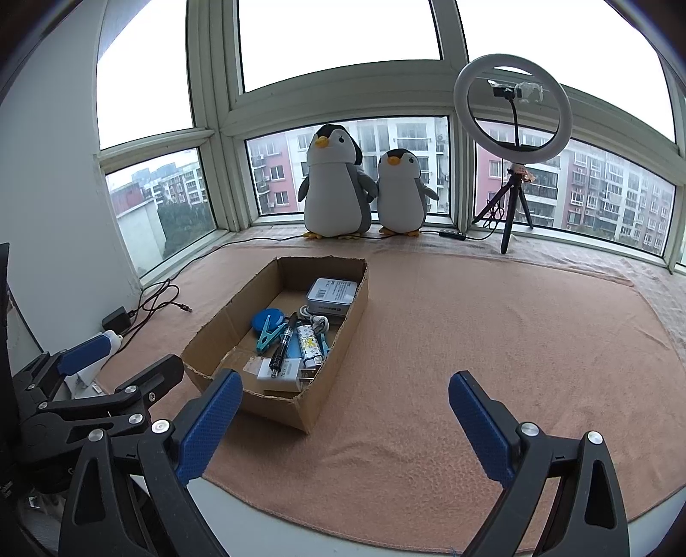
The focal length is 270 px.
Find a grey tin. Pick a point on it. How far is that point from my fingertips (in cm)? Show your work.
Where the fingertips would meet: at (346, 370), depth ~ 12.9 cm
Grey tin: at (332, 294), depth ~ 38.0 cm
Forward = object depth - fingertip depth = 38.0 - 12.9 = 25.1 cm
Right of the fingertips ~ -1.8 cm
Down from the fingertips ~ -4.0 cm
Distance = sqrt(forward**2 + right**2 + down**2) = sqrt(25.1**2 + (-1.8)**2 + (-4.0)**2) = 25.5 cm
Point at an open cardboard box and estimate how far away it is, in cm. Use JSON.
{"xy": [343, 333], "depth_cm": 29.1}
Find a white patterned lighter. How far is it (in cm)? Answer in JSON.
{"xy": [309, 342], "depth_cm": 32.6}
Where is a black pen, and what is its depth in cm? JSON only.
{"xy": [284, 342], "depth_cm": 30.4}
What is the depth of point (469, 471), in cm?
18.1
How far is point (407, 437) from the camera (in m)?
0.23
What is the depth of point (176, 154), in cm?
60.2
